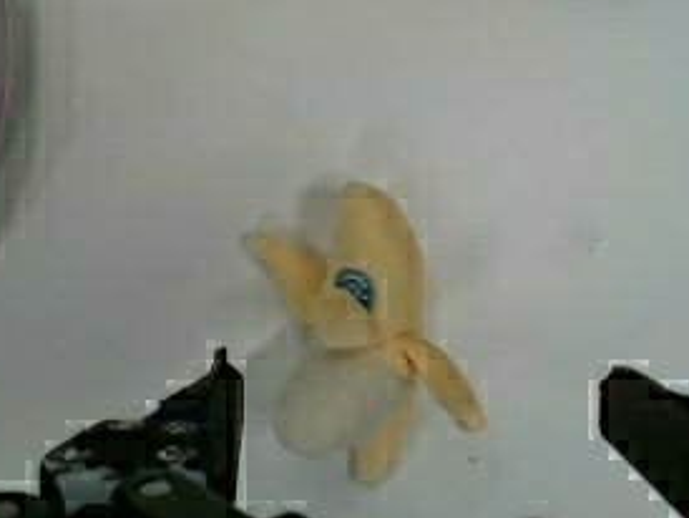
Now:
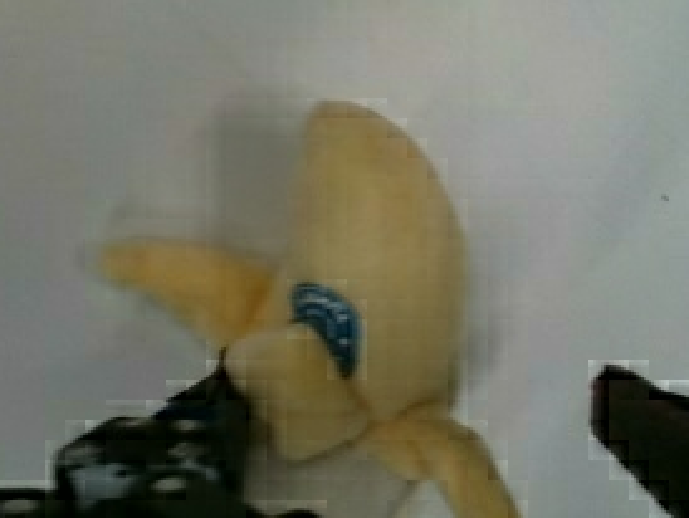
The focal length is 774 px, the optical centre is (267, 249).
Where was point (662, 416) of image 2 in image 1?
on the gripper
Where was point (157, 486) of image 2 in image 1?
on the gripper
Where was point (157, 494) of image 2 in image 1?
on the gripper
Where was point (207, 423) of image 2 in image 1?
on the gripper
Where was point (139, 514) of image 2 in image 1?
on the gripper
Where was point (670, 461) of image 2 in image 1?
on the gripper
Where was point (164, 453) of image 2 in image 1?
on the gripper
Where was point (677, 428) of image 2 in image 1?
on the gripper
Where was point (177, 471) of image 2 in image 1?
on the gripper
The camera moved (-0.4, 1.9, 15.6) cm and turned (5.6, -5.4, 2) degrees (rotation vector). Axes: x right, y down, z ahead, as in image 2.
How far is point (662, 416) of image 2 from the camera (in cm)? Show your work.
Same point in image 1: it moves with the camera, so can't triangulate
Depth ≈ 14.4 cm
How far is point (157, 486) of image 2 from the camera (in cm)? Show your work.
Same point in image 1: it moves with the camera, so can't triangulate
Depth ≈ 10.2 cm
